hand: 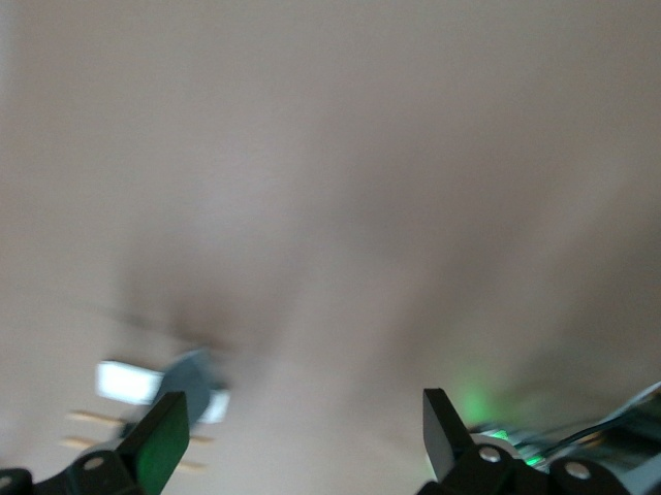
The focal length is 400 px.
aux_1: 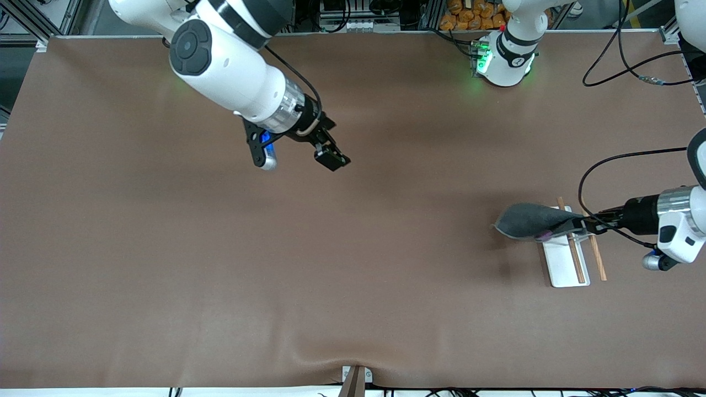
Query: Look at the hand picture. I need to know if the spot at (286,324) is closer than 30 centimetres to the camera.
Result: No
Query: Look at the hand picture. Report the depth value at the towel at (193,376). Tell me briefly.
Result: Close to 68.5 centimetres.
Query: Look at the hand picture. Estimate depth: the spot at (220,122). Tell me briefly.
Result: 48.4 centimetres.
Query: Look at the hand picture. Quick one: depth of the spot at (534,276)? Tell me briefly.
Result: 58.9 centimetres from the camera.
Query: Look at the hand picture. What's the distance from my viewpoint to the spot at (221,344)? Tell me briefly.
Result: 69.9 centimetres, roughly.
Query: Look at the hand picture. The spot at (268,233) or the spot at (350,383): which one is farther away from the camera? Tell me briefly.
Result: Farther: the spot at (350,383)
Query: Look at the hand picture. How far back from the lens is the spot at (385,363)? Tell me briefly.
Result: 70.3 centimetres from the camera.
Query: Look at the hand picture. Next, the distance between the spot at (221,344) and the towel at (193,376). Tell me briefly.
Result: Approximately 7.0 centimetres.
